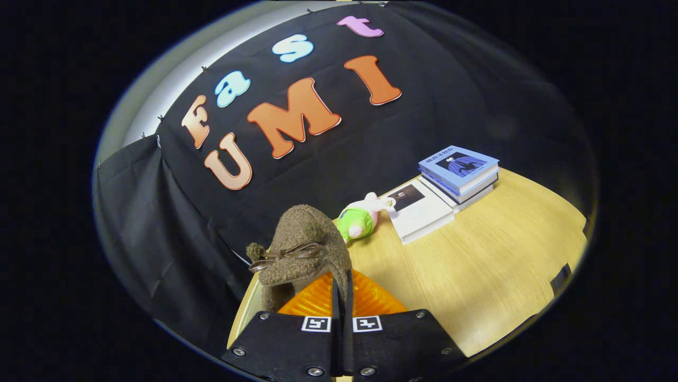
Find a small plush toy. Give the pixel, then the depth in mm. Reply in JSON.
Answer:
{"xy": [360, 220], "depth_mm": 478}

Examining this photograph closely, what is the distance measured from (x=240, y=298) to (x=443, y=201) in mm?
1210

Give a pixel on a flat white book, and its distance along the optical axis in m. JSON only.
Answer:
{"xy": [421, 212], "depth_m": 0.450}

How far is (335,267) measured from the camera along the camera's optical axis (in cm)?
13.1

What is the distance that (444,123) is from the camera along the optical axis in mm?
654

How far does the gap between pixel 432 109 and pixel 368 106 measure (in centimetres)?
30.6

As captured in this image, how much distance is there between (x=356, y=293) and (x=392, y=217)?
0.432 metres

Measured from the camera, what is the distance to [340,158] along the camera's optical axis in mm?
739

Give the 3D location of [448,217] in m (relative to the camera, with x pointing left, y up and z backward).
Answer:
(-0.276, -0.060, -0.396)

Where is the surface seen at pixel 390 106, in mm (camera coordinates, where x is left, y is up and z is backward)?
(-203, 456, -638)

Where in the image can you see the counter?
(493,265)

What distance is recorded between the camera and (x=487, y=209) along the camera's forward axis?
34.8 cm

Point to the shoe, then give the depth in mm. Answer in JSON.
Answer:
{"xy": [306, 246], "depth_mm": 143}

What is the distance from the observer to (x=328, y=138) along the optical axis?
0.700 meters

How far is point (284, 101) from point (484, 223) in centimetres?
87.6

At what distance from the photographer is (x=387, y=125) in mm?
676

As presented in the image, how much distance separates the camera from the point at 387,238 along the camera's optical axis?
1.606 ft

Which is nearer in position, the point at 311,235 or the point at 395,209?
the point at 311,235

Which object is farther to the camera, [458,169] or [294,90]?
[294,90]

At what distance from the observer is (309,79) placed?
575mm

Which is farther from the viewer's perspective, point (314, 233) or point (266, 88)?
point (266, 88)
